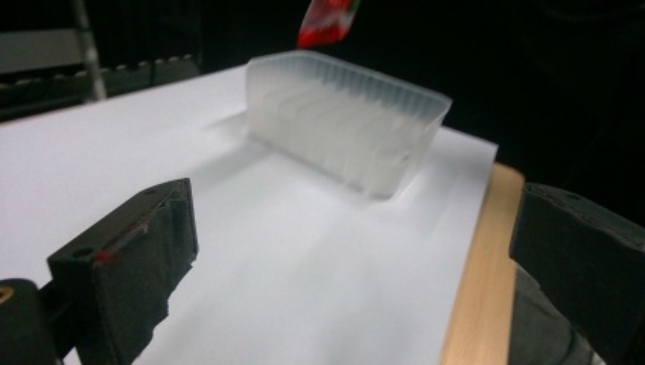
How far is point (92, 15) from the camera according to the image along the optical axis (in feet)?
6.338

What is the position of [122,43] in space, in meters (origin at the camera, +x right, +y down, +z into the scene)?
(-1.296, -0.904, 2.121)

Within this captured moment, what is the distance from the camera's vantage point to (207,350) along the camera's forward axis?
20.8cm

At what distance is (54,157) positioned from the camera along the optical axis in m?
0.338

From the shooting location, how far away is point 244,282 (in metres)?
0.254

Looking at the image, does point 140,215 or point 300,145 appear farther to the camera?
point 300,145

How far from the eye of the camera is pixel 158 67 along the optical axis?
7.716 ft

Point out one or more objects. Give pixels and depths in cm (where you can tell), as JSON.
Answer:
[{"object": "packet", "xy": [327, 20]}, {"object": "container", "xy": [346, 123], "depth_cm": 36.6}]

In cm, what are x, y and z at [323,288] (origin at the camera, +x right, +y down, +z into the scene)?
(0.0, 8.3, 26.1)

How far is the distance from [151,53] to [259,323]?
2.570 m

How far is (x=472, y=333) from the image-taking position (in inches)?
10.56

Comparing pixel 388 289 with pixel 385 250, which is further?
pixel 385 250

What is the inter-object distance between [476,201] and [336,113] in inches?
7.87

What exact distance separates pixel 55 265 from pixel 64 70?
7.819ft

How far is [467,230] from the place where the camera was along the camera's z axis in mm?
350

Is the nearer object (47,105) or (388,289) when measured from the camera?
(388,289)

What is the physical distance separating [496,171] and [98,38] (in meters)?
2.389

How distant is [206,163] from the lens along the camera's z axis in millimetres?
373
